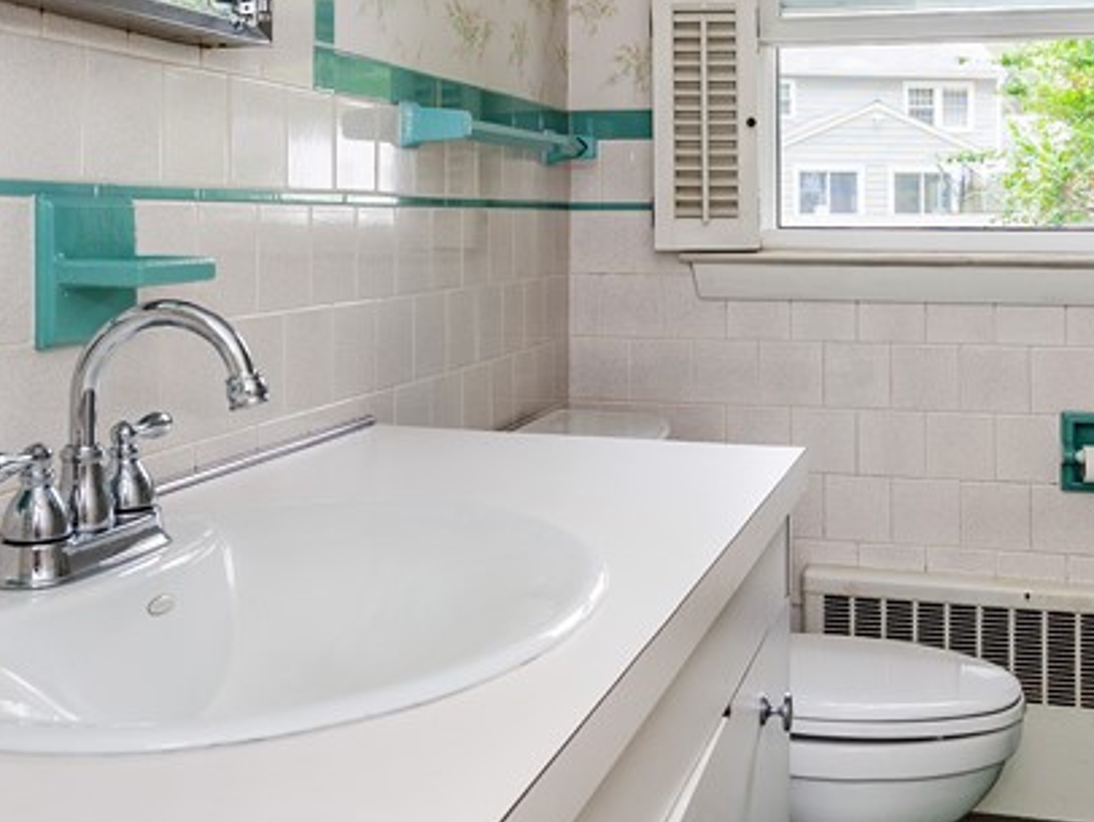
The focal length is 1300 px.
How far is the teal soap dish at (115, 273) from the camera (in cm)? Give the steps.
Edge pixels: (34, 272), (217, 272)
Physical size: about 14.6 cm
Apparent size = 217 - 34 = 183 px
Depth = focal length * physical size / apparent size = 1300 * 14.6 / 183 = 103.7 cm
